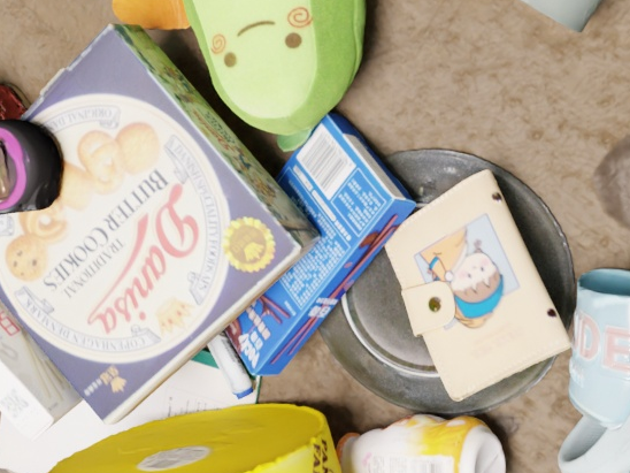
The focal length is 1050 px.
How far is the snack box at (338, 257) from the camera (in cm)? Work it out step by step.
Edges: (376, 154), (229, 335)
True size ~ 15.1 cm
Size in the image = sqrt((376 - 229)**2 + (335 - 154)**2) = 233 px
Depth = focal length * true size / size in the image = 1050 * 15.1 / 233 = 68.0 cm
